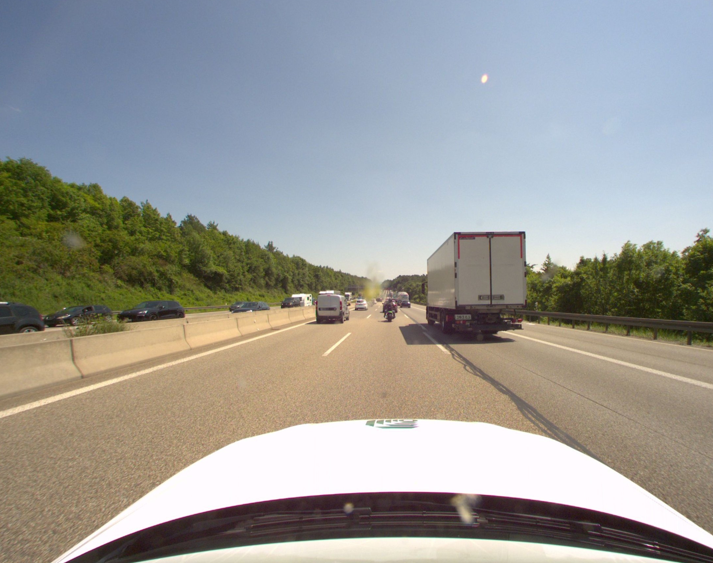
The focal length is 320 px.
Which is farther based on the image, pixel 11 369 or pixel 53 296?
pixel 53 296

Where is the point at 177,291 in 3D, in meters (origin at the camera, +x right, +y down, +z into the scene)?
(-28.67, 1.78, 55.11)

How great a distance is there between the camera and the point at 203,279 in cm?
6516

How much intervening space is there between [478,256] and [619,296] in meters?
21.1

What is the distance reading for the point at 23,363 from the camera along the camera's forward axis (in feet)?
20.0

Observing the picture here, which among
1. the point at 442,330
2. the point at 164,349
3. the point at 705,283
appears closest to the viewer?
the point at 164,349

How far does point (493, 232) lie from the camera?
10.7m

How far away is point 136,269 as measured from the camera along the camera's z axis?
1827 inches

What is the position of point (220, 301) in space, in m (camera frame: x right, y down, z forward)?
(-24.66, 3.77, 61.93)

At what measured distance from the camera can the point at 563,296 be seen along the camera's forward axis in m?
24.4

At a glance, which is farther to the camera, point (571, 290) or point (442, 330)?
point (571, 290)

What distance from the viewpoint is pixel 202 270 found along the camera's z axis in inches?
2394

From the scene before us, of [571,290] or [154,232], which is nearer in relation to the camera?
[571,290]

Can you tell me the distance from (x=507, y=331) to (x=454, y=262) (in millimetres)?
3153

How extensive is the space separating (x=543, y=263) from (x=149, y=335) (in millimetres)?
39283

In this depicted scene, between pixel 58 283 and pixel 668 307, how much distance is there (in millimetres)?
54938

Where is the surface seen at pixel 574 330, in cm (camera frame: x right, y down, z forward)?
(1023, 225, 1380)

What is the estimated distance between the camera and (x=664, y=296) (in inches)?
752

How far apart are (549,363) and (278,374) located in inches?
237

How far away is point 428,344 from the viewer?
10.3 meters

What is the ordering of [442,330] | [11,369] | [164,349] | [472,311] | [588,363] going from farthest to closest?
1. [442,330]
2. [472,311]
3. [164,349]
4. [588,363]
5. [11,369]

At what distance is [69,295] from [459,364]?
43.1m

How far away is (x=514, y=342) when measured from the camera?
33.3 feet
